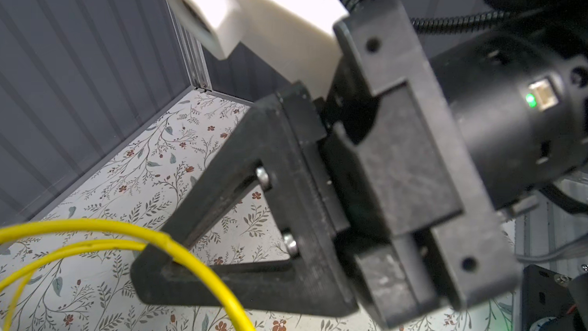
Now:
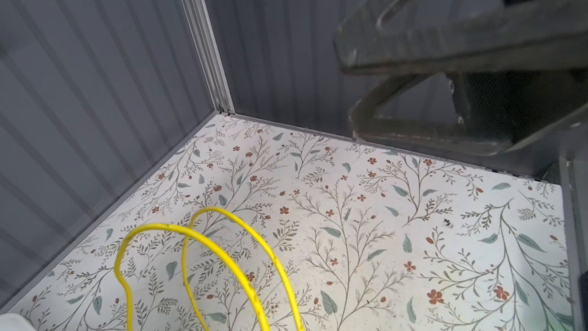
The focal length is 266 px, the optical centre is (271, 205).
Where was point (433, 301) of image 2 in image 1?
hidden
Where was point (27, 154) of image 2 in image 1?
out of view
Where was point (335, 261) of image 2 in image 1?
hidden
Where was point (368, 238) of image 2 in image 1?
hidden
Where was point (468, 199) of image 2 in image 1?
hidden
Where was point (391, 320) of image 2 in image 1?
hidden
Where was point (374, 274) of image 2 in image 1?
hidden
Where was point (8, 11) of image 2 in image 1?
out of view
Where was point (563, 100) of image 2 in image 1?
moved
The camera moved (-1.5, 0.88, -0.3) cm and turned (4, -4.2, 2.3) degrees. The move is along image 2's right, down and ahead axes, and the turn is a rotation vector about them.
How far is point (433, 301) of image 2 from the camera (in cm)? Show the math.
Match in image 1: hidden, so can't triangulate
Depth by eye ≈ 34.0 cm
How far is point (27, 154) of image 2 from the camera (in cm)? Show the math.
Match in image 1: out of view, so can't triangulate
Depth by eye ≈ 43.3 cm
